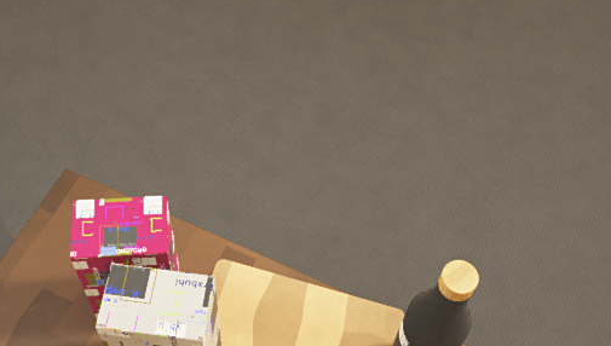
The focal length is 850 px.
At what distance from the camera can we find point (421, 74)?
2056mm

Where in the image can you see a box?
[161, 330]

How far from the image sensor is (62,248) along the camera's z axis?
37.45 inches

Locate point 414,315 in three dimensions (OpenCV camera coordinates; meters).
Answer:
(0.099, 0.129, 0.770)

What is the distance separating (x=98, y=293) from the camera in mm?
829

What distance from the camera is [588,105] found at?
2032 mm

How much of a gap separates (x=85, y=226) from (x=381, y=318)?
0.342 m

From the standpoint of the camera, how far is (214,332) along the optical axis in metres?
0.807

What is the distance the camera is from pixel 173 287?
738 mm

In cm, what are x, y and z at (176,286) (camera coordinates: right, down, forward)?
(-11.3, 9.9, 73.8)

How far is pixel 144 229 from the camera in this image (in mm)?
777

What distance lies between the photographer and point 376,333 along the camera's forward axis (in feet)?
3.014

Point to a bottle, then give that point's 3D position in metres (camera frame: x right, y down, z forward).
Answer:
[432,330], at (0.113, 0.140, 0.756)
